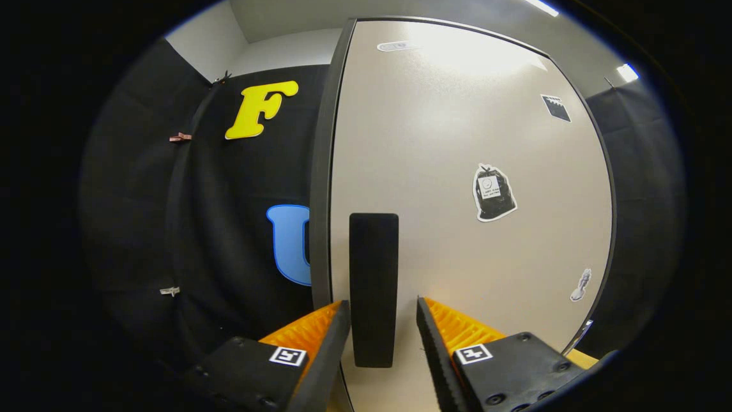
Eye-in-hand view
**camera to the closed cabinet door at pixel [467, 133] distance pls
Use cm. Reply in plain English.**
As far as I can tell, the closed cabinet door at pixel [467, 133] is 14.4 cm from the camera.

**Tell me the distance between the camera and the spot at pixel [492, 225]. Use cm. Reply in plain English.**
The distance from the camera to the spot at pixel [492, 225] is 13.4 cm.

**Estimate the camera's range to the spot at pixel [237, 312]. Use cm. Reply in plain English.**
The distance between the lens and the spot at pixel [237, 312] is 51.3 cm.

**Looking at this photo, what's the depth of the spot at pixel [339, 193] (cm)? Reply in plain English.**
The estimated depth of the spot at pixel [339, 193] from the camera is 14.9 cm.

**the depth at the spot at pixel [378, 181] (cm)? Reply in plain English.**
The distance from the camera to the spot at pixel [378, 181] is 14.7 cm.

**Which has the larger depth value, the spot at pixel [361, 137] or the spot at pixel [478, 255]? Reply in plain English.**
Of the spot at pixel [361, 137] and the spot at pixel [478, 255], the camera is farther from the spot at pixel [361, 137].

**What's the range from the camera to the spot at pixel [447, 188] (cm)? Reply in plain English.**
The distance from the camera to the spot at pixel [447, 188] comes out to 14.1 cm.

